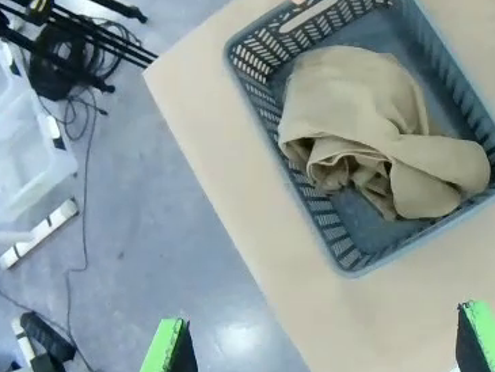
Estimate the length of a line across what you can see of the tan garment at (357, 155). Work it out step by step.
Physical size: about 16.0 cm
Edge pixels: (323, 189), (421, 94)
Size in pixels = sqrt((421 - 323)^2 + (189 - 94)^2) = 136 px
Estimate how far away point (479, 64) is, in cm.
60.4
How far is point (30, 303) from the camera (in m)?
1.800
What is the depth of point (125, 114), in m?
1.742
